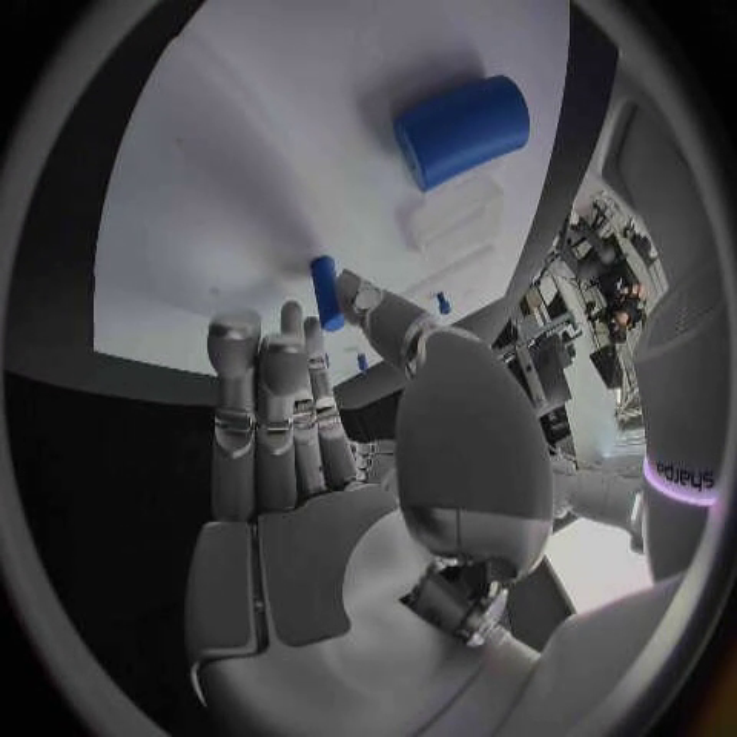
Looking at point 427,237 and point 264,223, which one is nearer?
point 264,223

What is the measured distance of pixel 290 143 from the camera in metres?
0.068

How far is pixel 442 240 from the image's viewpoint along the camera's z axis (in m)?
0.153

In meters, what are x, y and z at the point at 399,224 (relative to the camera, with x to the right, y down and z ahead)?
(0.025, -0.079, 0.130)

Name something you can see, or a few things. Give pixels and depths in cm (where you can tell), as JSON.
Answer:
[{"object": "big cylinder", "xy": [461, 129]}, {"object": "small blue pin", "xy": [324, 294], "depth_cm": 11.7}]

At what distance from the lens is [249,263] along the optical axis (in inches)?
4.46

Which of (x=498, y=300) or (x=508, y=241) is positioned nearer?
(x=508, y=241)

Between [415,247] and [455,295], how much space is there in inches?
4.40

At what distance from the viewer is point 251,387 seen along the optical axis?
0.236 ft

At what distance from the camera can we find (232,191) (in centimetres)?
7.4

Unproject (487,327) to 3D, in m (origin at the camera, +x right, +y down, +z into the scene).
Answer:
(0.302, -0.077, 0.449)

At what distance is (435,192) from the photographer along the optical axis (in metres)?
0.112

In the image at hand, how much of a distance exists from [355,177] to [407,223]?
0.052m

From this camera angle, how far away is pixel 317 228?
0.368 feet

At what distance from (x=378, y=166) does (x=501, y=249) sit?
0.173 metres

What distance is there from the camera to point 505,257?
0.658 feet

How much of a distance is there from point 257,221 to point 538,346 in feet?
5.132

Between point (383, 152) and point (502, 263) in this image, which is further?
point (502, 263)
